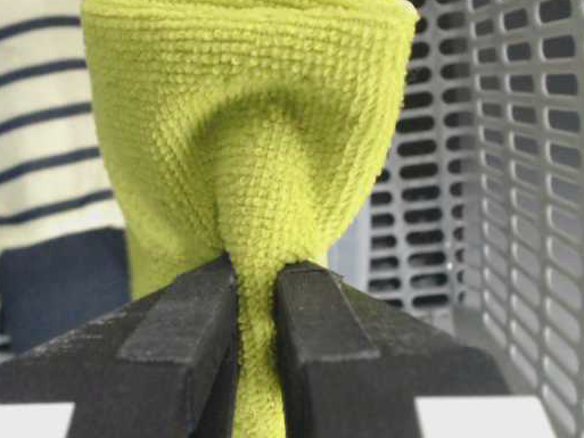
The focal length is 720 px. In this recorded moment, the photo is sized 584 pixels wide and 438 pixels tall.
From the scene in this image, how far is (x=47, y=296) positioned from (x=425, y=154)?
0.904ft

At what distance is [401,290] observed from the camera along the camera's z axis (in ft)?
1.644

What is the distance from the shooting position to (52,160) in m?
0.369

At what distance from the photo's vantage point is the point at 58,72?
1.197ft

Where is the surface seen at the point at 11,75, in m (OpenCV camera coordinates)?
(-0.139, -0.071, 0.357)

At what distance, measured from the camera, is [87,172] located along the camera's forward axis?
0.374 metres

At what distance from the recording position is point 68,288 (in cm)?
36.5

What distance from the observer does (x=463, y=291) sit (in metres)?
0.504

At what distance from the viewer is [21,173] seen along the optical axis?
14.43 inches

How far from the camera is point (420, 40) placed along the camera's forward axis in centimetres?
48.0

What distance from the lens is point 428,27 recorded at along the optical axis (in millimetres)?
475

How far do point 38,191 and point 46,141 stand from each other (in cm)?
2.6

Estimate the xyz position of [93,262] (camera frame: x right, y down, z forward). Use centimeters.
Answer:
(-10.2, 2.2, 37.0)

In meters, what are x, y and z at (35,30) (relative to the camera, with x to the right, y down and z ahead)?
(-0.127, -0.094, 0.357)

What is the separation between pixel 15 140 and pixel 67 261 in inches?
2.62

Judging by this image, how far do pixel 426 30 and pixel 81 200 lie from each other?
0.252 metres

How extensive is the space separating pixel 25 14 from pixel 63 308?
0.148 meters

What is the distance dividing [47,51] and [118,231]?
9.7 centimetres
